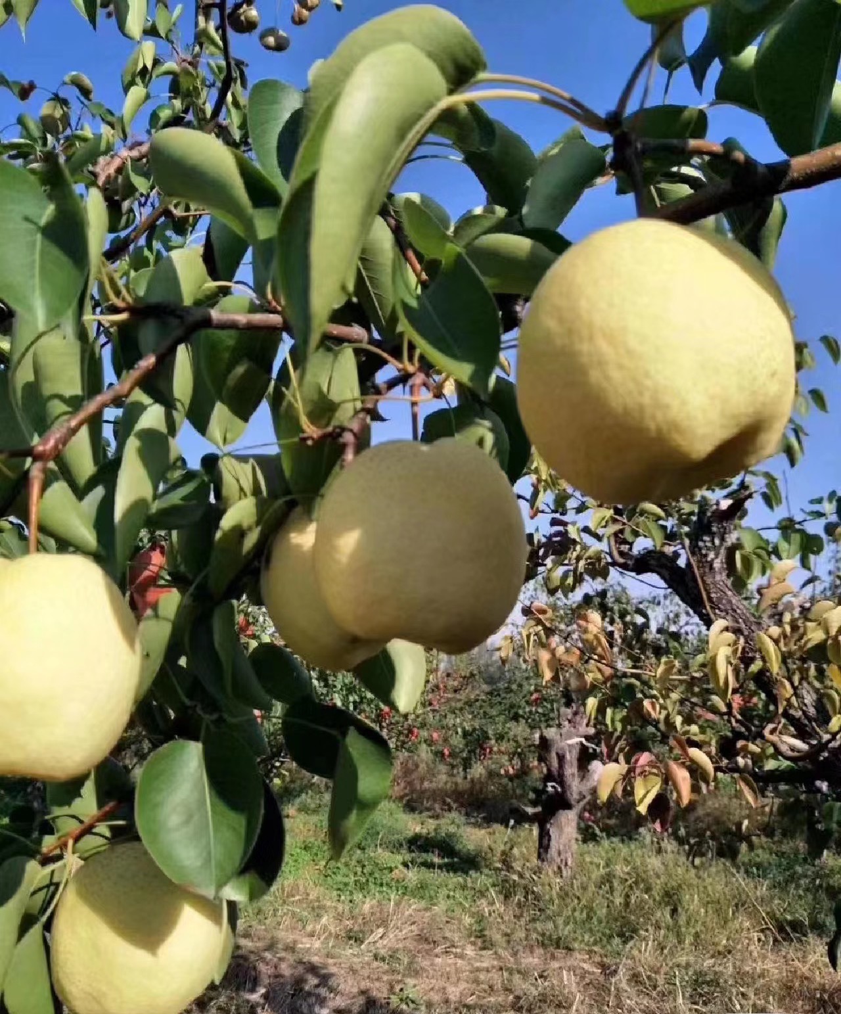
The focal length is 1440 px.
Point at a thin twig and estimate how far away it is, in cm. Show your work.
Position in the image: (79, 830)
Edges: (39, 860), (119, 803)
Size in the image = sqrt((119 - 39)^2 + (860 - 803)^2) = 98 px
Physical size: about 4.6 cm
Depth = focal length * physical size / size in the image = 1440 * 4.6 / 98 = 67.6 cm
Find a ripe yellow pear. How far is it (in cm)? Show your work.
Position in the image: (655, 363)
Edges: (551, 466), (756, 259)
Size in the image = sqrt((756 - 551)^2 + (466 - 259)^2) = 291 px
Physical size: about 9.0 cm
Depth = focal length * physical size / size in the image = 1440 * 9.0 / 291 = 44.5 cm
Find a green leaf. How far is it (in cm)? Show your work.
Position in the image: (361, 170)
Edges: (300, 338), (403, 43)
Size in the image = sqrt((403 - 300)^2 + (338 - 43)^2) = 312 px
Physical size: about 9.2 cm
Depth = focal length * physical size / size in the image = 1440 * 9.2 / 312 = 42.5 cm
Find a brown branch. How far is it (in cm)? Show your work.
Position in the image: (403, 244)
Edges: (384, 205), (426, 284)
Size in the image = sqrt((426 - 384)^2 + (284 - 205)^2) = 89 px
Physical size: about 3.6 cm
Depth = focal length * physical size / size in the image = 1440 * 3.6 / 89 = 58.2 cm
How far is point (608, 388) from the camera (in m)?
0.44
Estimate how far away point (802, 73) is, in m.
0.52
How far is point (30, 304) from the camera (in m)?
0.53
